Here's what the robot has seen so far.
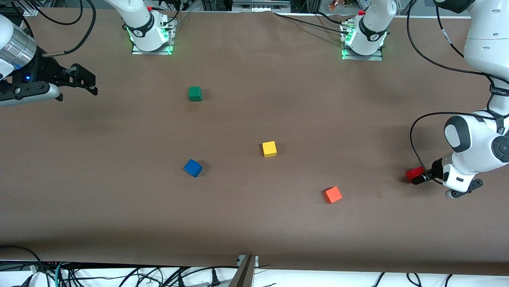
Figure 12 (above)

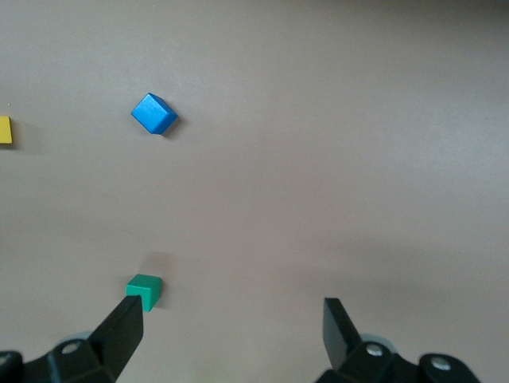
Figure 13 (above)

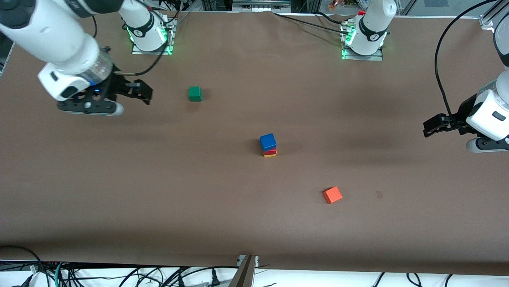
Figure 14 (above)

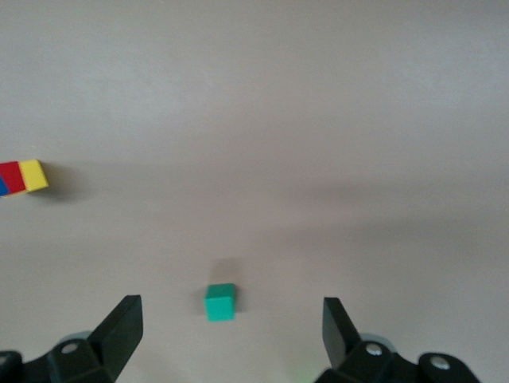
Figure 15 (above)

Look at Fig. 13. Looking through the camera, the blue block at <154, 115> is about twenty-one inches away.
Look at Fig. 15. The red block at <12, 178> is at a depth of nineteen inches.
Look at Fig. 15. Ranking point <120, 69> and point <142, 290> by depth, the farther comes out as point <142, 290>.
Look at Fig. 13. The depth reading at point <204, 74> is twenty-two inches.
